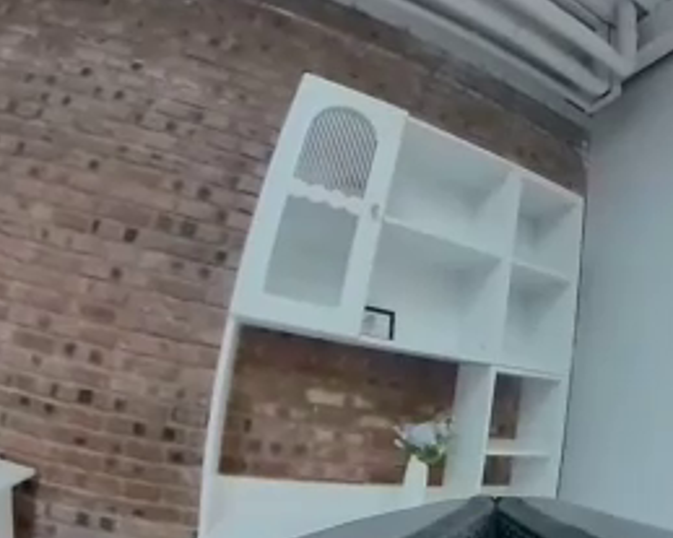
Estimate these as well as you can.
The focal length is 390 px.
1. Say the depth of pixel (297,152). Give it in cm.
Close to 100.3 centimeters.
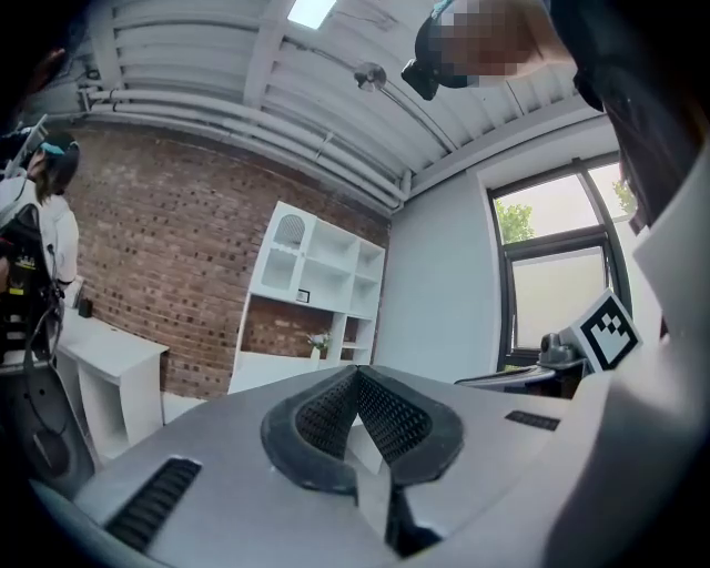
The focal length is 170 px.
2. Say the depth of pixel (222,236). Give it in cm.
Close to 106.6 centimeters.
